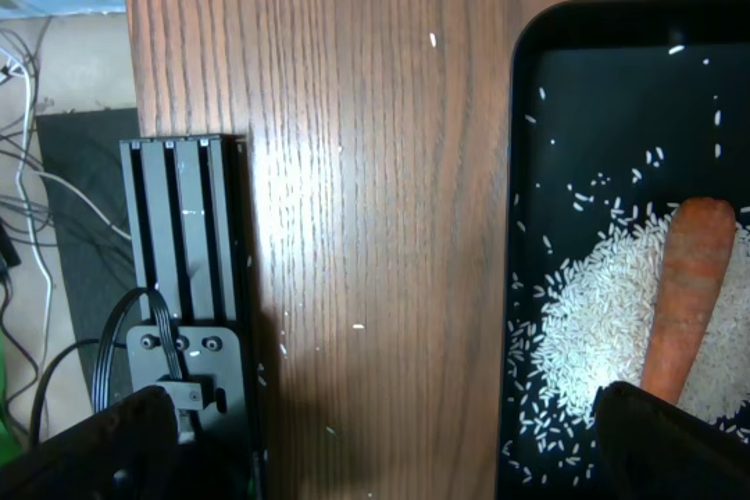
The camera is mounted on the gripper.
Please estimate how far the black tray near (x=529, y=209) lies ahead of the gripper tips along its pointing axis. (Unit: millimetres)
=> Moving straight along its axis, the tool tip reaches the level of the black tray near (x=529, y=209) after 157 millimetres.
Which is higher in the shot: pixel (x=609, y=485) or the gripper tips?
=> The gripper tips are higher in the shot.
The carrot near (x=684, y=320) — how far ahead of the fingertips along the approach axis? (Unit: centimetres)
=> Along the tool axis, the carrot near (x=684, y=320) sits beyond the tool tip by 11.3 centimetres.
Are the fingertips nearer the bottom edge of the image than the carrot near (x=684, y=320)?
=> Yes.
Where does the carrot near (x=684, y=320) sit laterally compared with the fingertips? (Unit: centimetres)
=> In the left-right direction, the carrot near (x=684, y=320) is displaced from the claw by 15.0 centimetres to the right.
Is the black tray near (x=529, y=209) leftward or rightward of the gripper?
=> From the hand's current position, the black tray near (x=529, y=209) is to the right.
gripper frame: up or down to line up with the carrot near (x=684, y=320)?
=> For pointing at the carrot near (x=684, y=320), the required vertical shift in the end effector's frame is down.
